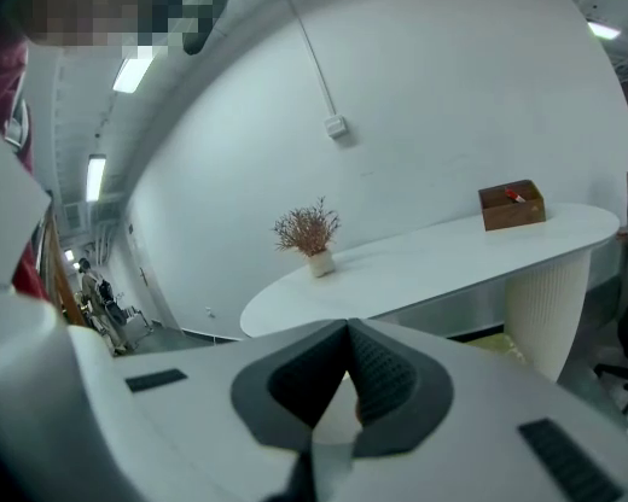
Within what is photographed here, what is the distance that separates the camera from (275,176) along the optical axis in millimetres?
982

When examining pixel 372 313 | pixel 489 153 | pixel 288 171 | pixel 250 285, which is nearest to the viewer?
pixel 372 313

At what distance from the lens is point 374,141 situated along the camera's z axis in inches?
27.72

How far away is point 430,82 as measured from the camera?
49.6 centimetres

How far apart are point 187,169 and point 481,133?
200.9 cm

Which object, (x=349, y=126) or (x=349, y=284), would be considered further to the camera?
(x=349, y=126)

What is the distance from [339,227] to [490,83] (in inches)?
40.85

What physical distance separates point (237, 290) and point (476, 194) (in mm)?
1677

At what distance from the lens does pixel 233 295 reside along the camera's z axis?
1.492 meters

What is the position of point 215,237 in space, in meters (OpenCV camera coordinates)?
(-0.774, -0.095, 1.378)

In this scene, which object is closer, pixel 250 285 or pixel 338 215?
pixel 338 215

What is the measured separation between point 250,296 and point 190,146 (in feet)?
4.312

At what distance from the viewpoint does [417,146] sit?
63.1cm

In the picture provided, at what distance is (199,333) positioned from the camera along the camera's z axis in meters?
2.117

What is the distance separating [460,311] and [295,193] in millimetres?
1117

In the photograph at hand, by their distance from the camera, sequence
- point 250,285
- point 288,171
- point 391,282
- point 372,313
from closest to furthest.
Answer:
point 372,313 < point 391,282 < point 288,171 < point 250,285

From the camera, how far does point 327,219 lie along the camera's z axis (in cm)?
92.4

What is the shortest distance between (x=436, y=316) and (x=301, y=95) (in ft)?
4.647

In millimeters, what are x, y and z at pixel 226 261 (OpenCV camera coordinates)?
(-684, 88, 1398)

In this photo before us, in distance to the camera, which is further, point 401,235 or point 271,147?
point 271,147

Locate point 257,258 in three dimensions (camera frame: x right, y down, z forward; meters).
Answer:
(-0.378, 0.056, 1.232)

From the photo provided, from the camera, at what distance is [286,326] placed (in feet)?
1.367

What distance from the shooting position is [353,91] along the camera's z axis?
659 millimetres
